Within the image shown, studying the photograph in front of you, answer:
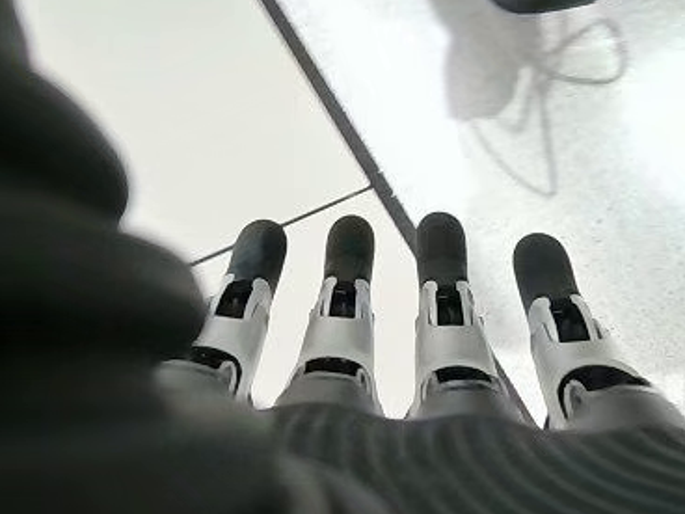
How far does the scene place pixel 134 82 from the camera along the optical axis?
0.349 m

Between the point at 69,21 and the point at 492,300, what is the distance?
442mm

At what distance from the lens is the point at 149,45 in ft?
1.241

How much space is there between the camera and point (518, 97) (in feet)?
1.680

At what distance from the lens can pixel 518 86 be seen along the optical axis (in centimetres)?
51.0

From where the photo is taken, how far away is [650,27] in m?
0.452

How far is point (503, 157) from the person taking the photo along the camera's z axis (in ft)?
1.742

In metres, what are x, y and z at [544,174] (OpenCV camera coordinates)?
(0.190, -0.078, 0.518)

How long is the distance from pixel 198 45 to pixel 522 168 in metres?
0.309

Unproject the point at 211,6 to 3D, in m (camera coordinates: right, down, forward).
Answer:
(-0.111, -0.211, 0.466)

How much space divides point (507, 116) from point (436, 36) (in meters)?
0.104

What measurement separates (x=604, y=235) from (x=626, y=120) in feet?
0.340

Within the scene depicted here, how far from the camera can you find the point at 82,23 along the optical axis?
13.30 inches

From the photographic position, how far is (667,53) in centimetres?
45.0

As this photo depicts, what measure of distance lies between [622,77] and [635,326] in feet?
0.744

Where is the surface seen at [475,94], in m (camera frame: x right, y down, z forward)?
(0.127, -0.157, 0.529)

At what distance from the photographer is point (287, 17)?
1.912ft
